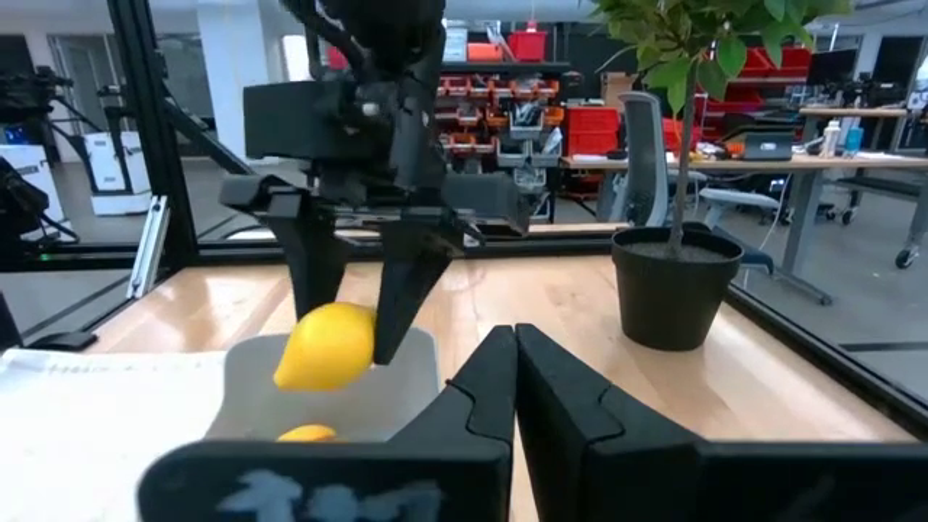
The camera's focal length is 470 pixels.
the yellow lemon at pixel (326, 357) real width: 1.8 in.
